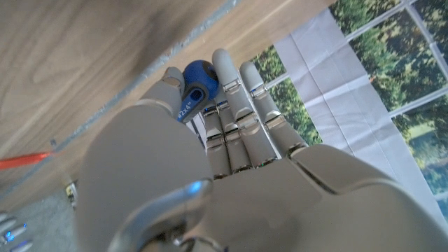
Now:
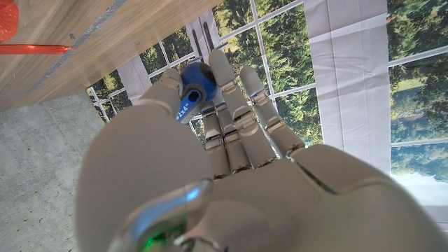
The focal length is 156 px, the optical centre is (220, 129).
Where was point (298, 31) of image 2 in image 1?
[292, 99]
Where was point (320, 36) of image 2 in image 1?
[313, 100]
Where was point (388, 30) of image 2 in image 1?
[374, 87]
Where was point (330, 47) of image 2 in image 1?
[326, 108]
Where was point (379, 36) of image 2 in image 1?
[369, 92]
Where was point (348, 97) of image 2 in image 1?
[363, 152]
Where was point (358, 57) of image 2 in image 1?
[357, 112]
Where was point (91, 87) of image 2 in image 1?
[72, 184]
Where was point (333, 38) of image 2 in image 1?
[326, 100]
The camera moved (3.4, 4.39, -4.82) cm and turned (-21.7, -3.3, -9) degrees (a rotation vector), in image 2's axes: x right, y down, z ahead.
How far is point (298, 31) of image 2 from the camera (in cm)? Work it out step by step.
Same point in image 1: (292, 99)
Lens distortion: small, but non-square pixels can throw off triangulation
Depth by eye ≈ 40.8 cm
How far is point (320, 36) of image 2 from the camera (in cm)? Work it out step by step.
Same point in image 1: (313, 100)
Lens distortion: small, but non-square pixels can throw off triangulation
Depth by eye ≈ 39.7 cm
